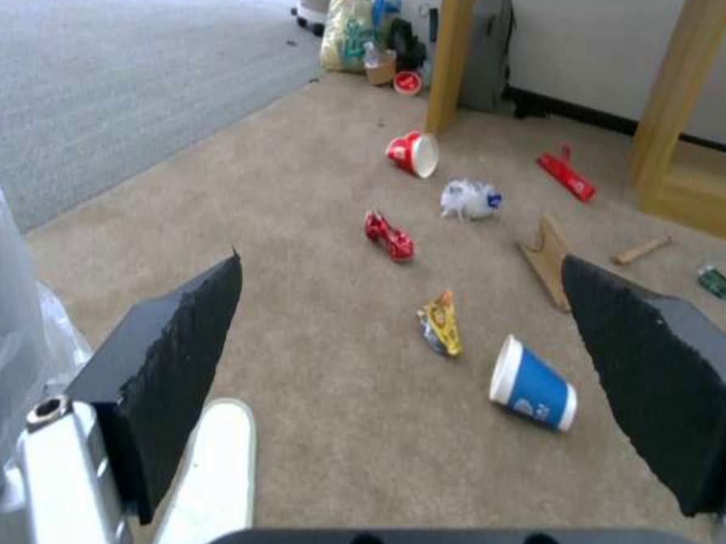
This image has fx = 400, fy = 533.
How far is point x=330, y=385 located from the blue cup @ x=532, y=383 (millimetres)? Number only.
309
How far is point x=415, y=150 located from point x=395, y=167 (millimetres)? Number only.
83
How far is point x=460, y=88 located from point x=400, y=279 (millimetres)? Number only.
1050
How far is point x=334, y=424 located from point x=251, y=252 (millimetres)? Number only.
379
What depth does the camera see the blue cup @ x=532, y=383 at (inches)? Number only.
22.8
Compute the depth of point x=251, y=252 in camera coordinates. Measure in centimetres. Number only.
83.2
